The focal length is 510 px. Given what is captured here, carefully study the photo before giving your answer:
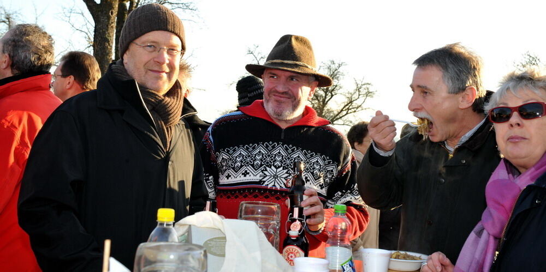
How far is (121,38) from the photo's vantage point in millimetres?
3242

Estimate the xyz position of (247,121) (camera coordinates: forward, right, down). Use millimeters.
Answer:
(3975, -196, -114)

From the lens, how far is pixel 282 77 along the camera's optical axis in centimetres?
396

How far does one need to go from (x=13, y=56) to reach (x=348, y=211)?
2.89m

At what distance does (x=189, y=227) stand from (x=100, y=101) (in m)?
1.14

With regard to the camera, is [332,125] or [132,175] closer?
[132,175]

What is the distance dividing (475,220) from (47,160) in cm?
252

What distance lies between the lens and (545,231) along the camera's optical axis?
7.92ft

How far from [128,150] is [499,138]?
6.63 feet

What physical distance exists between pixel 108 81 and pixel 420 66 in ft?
6.76

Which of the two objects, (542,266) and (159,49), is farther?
(159,49)

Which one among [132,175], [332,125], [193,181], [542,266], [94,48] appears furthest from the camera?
[94,48]

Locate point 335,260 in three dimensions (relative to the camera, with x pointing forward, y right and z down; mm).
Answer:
(2449, 298, 593)

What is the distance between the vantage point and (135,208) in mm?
2781

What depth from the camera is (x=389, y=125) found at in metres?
3.21

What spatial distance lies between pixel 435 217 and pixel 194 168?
1613 millimetres

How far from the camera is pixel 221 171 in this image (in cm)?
382

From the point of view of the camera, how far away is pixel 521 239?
8.16 ft

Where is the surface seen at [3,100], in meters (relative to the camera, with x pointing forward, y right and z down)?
(3.71, -1.95, -0.26)

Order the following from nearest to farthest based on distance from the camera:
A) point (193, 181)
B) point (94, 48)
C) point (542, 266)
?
1. point (542, 266)
2. point (193, 181)
3. point (94, 48)

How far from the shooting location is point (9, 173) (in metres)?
3.43

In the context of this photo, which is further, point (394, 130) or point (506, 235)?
point (394, 130)

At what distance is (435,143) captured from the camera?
11.9ft
